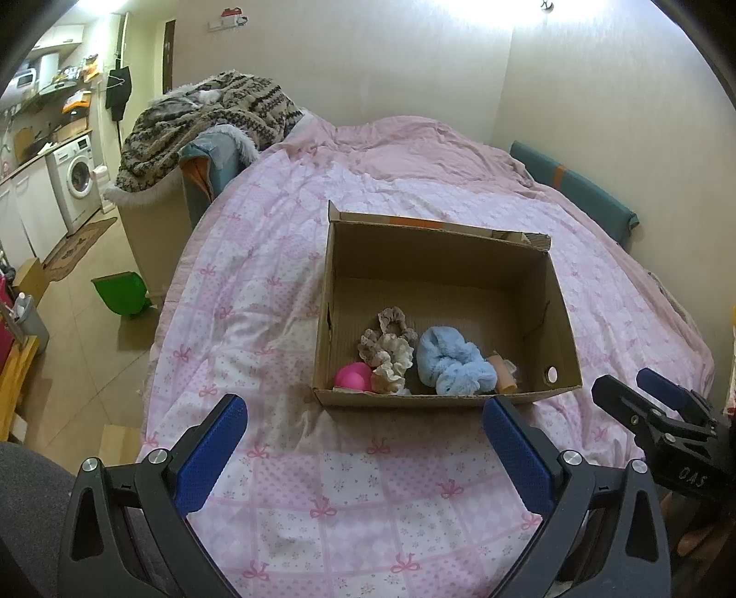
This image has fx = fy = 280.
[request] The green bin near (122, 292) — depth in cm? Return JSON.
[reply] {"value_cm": 80.5}
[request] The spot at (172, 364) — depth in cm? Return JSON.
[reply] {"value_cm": 29.1}
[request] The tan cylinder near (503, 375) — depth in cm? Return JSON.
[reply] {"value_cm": 29.3}
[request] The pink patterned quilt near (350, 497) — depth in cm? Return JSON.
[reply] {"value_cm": 22.6}
